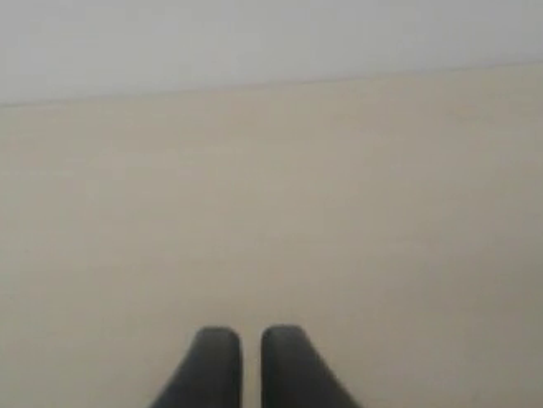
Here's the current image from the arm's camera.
<question>Find the real distance, not the image one, between the point at column 324, row 346 and the point at column 213, row 2. In cm, please. Digits only.</question>
<answer>33.2</answer>
<question>What's the camera depth reading for the point at column 190, row 342 in cm? Digits only.</question>
<answer>41.6</answer>
<question>Distance from camera to the point at column 538, row 395: does it exceed 61 centimetres?</question>
<answer>no</answer>
